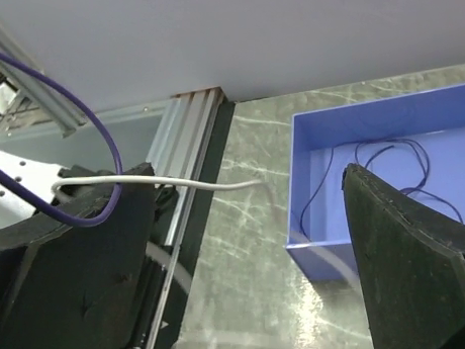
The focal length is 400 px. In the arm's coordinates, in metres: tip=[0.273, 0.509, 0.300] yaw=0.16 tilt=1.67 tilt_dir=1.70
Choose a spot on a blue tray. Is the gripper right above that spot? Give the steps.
Blue tray: at (437, 110)
Spot straight below the gripper: below the picture
Error right in the picture: about 0.129 m
Error up in the picture: about 0.231 m
Picture right, in the arm's axes = (cos(yaw), sin(yaw)) = (cos(0.16), sin(0.16)) = (0.987, 0.159)
Picture up, in the arm's axes = (-sin(yaw), cos(yaw)) = (-0.159, 0.987)
Move = error right * picture right + error up * picture up = 0.129 * (0.987, 0.159) + 0.231 * (-0.159, 0.987) = (0.091, 0.249) m
Target = tip + move = (0.273, 0.509) + (0.091, 0.249) = (0.364, 0.758) m
Length of the move = sqrt(0.091^2 + 0.249^2) = 0.265 m
Lined up (within 0.02 m)? 0.265 >= 0.02, so no
